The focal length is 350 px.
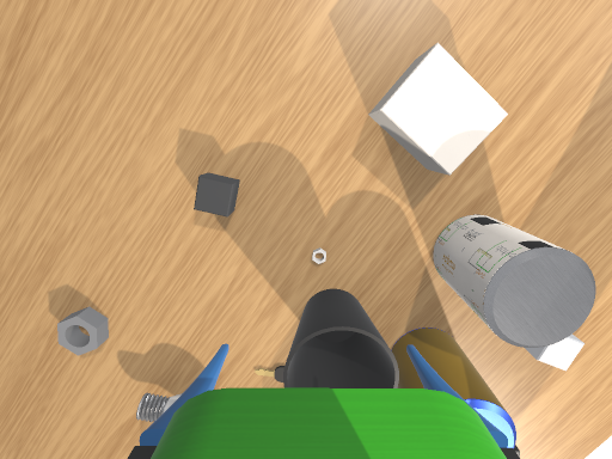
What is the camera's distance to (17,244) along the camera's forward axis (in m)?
0.343

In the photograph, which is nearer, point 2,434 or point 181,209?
point 181,209

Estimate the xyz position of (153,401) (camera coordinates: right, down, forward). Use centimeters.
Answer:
(-15.3, 17.2, 35.2)

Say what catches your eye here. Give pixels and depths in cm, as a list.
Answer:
- nut [320, 259]: 33.9 cm
- cube [558, 353]: 32.9 cm
- block [216, 194]: 29.8 cm
- key [271, 373]: 37.3 cm
- cup [338, 349]: 35.1 cm
- can [515, 280]: 22.9 cm

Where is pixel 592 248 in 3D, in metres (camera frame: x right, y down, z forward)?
(0.275, 0.018, 0.337)

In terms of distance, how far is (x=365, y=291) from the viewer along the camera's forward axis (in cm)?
35.1

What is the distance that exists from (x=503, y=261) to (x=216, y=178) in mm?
228

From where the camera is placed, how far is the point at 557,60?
0.296 metres

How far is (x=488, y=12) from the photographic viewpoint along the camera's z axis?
0.288 m

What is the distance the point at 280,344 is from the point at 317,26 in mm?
302

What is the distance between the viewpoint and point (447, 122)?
25.7 cm

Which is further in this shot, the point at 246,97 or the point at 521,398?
the point at 521,398

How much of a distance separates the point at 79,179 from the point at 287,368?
25.7 centimetres

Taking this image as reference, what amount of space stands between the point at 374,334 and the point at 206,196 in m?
0.177

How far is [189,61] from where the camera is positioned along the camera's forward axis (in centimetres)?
30.0

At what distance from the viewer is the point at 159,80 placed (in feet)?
0.997

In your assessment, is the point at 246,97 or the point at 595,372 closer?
the point at 246,97

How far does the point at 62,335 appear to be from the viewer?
1.130ft
